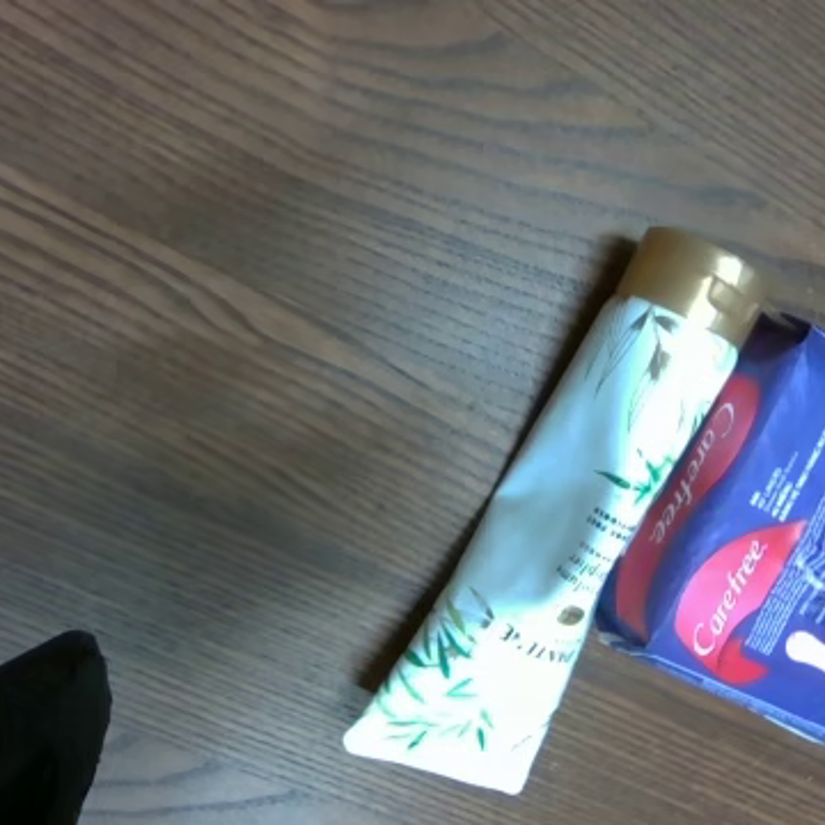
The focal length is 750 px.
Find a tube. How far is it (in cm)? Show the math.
Pixel: (454, 718)
Opposite edges: (429, 769), (735, 258)
Span in pixels = sqrt((735 - 429)^2 + (769 - 258)^2) = 596 px
Actual span: about 20.7 cm
Distance from the camera = focal length * actual span / span in pixels = 750 * 20.7 / 596 = 26.0 cm
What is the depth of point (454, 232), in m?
0.27
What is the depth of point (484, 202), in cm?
26.7
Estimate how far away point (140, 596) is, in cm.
25.9
